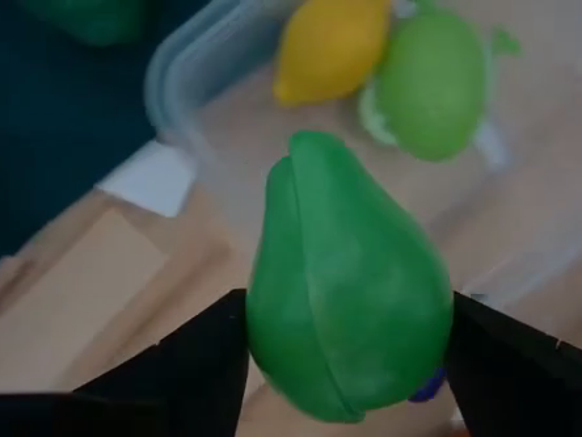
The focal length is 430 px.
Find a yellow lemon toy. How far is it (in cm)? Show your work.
Pixel: (333, 45)
Edges: (279, 53), (383, 53)
Apparent size = 383 - 279 = 104 px
Physical size ≈ 4.6 cm
Distance = focal length * physical size / apparent size = 430 * 4.6 / 104 = 19.0 cm
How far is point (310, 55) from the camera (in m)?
0.182
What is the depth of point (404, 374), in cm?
8.5
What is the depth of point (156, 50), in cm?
20.3
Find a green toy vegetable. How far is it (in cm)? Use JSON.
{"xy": [350, 293], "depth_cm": 8.1}
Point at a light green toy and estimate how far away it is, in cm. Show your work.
Pixel: (424, 105)
Edges: (386, 57), (486, 109)
Apparent size = sqrt((486 - 386)^2 + (109 - 57)^2) = 113 px
Physical size ≈ 5.0 cm
Distance = focal length * physical size / apparent size = 430 * 5.0 / 113 = 19.0 cm
